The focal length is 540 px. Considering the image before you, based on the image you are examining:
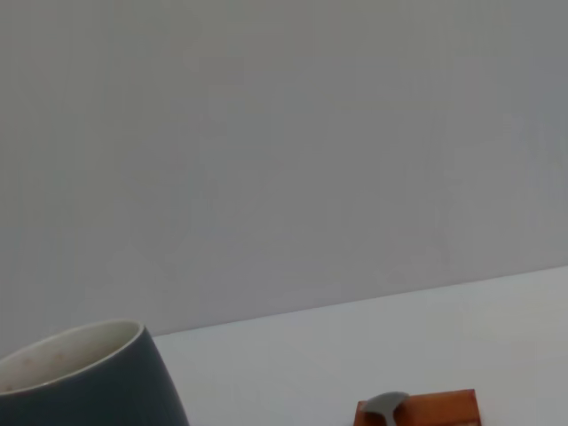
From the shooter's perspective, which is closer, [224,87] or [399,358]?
[399,358]

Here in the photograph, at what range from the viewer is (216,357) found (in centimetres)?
44.7

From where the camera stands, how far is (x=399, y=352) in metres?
0.378

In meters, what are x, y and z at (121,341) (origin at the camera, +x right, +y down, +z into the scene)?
(-0.088, 0.067, 0.284)

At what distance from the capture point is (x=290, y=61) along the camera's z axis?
1.480ft

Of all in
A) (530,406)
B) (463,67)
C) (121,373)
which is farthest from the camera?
(463,67)

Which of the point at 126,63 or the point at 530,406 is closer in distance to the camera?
the point at 530,406

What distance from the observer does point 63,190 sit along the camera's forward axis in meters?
0.508

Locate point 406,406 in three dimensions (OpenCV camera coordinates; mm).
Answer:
(60, 99, 279)

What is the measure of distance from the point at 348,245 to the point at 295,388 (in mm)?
163

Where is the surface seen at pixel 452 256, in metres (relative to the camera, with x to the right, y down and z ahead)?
(0.144, 0.037, 0.480)

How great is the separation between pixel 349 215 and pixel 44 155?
285mm

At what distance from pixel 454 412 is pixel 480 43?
0.294m

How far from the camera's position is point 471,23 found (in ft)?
1.402

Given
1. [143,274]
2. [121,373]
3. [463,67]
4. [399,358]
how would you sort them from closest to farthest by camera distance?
1. [121,373]
2. [399,358]
3. [463,67]
4. [143,274]

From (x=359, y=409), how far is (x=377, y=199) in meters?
0.226

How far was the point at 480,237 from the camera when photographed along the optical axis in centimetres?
47.3

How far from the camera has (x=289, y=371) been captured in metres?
0.388

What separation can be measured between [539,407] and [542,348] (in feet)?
0.226

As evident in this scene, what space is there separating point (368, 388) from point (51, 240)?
1.140 feet

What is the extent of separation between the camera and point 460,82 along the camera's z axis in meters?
0.441

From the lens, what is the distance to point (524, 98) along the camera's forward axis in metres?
0.439

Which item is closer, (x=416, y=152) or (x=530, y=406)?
(x=530, y=406)
